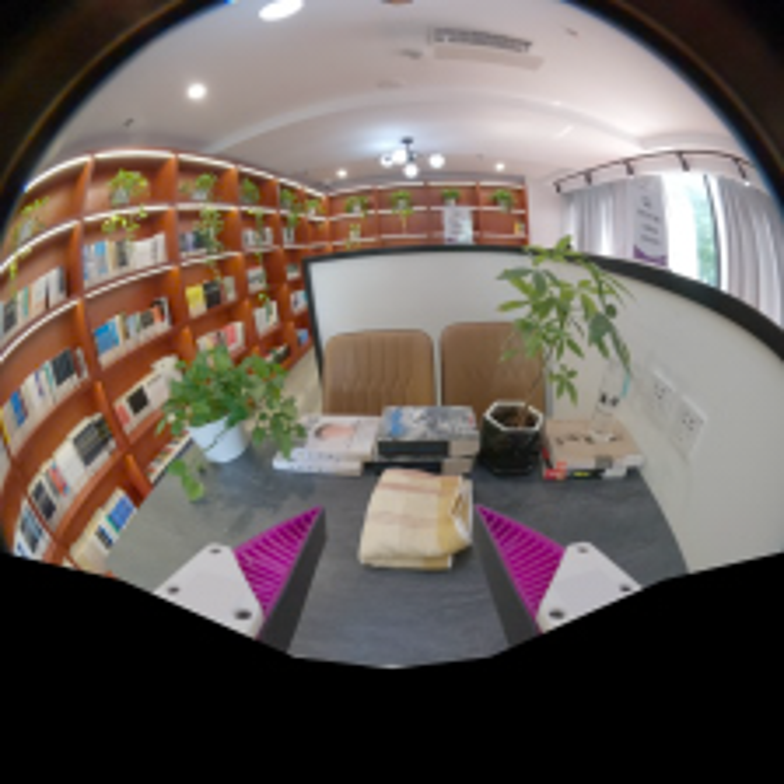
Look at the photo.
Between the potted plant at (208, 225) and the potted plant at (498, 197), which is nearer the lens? The potted plant at (208, 225).
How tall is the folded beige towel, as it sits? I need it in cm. 6.6 centimetres.
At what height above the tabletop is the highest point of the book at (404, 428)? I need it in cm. 8.3 centimetres.
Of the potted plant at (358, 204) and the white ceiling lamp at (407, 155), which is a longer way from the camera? The potted plant.
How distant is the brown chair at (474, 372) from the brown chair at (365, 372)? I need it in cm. 41.5 centimetres.
